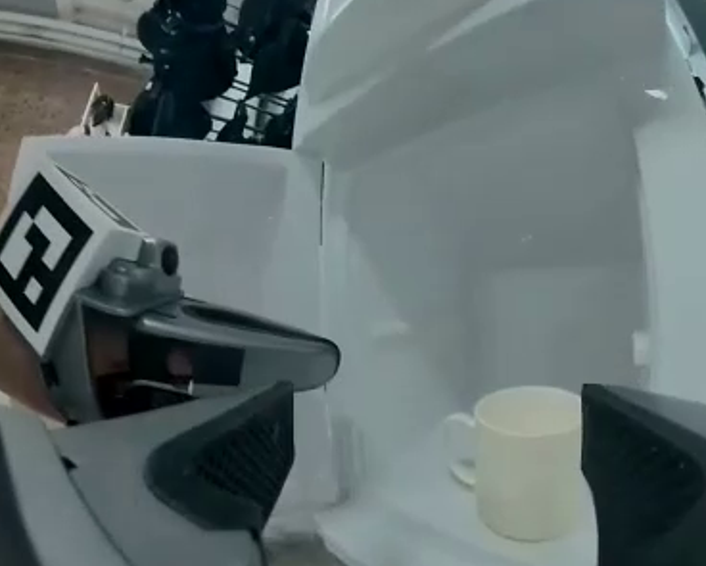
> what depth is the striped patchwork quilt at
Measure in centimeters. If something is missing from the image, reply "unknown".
unknown
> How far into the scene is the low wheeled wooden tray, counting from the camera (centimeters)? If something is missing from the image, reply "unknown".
unknown
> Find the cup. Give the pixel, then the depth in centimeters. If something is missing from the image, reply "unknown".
(x=530, y=465), 14.7 cm
